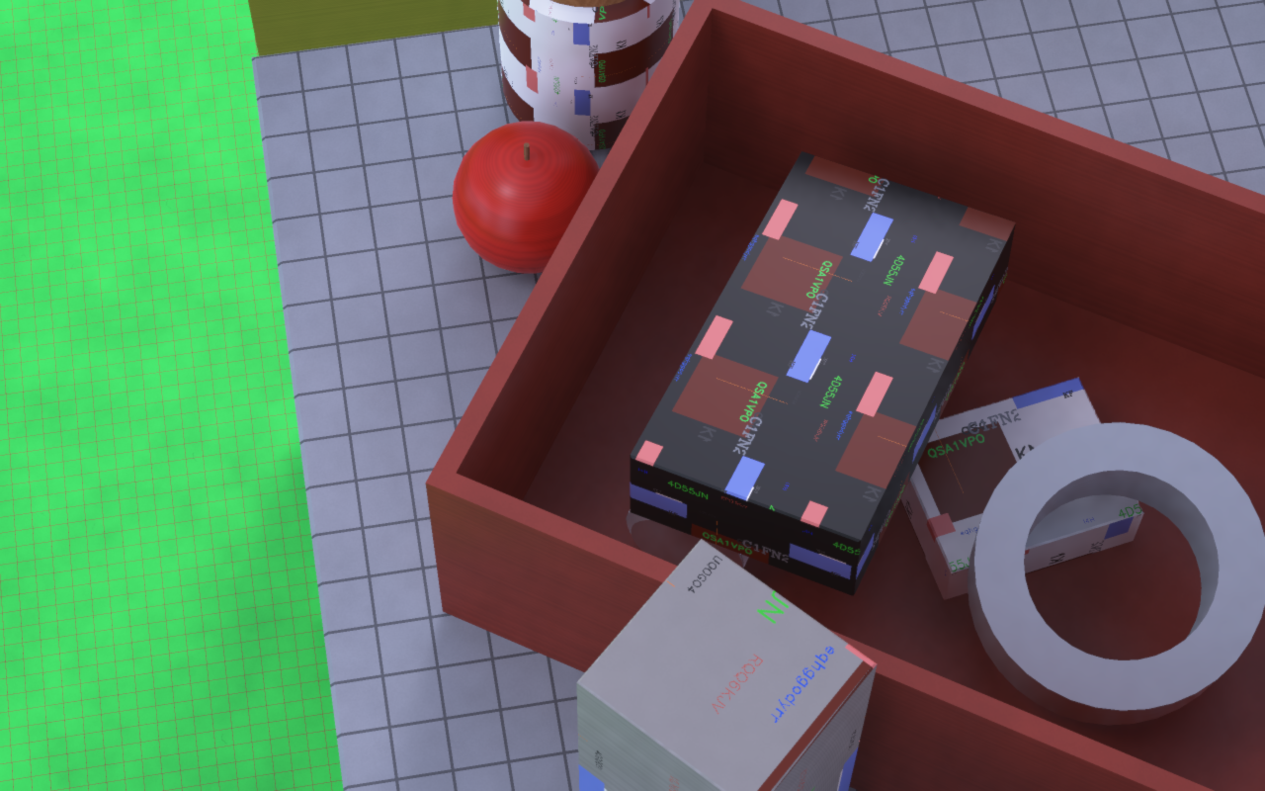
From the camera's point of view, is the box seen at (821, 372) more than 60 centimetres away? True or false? True.
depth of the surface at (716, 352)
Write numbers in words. One hundred five centimetres.
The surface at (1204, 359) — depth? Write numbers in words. One hundred seventeen centimetres.
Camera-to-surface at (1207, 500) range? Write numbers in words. One hundred four centimetres.
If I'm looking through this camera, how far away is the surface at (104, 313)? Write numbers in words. Two hundred fourteen centimetres.
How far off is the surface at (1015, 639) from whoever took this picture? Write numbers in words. One hundred four centimetres.
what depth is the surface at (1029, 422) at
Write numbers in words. One hundred twelve centimetres.
